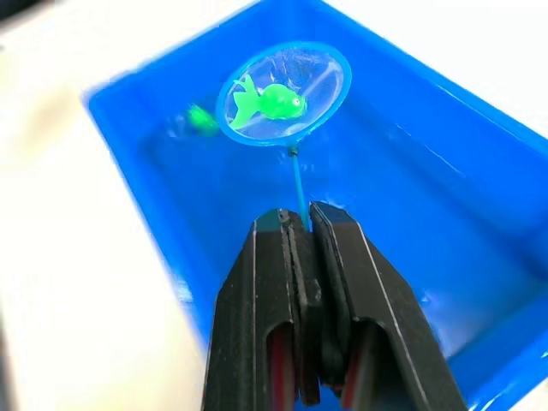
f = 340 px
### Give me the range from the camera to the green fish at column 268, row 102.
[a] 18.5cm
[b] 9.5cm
a

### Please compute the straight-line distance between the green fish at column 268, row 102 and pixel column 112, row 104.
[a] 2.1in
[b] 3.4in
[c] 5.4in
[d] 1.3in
c

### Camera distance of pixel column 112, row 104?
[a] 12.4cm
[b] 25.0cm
b

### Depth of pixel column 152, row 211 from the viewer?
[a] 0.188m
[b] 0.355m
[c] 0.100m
a

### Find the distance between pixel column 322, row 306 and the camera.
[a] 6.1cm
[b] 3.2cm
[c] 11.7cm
a

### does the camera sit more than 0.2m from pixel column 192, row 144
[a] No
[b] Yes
b

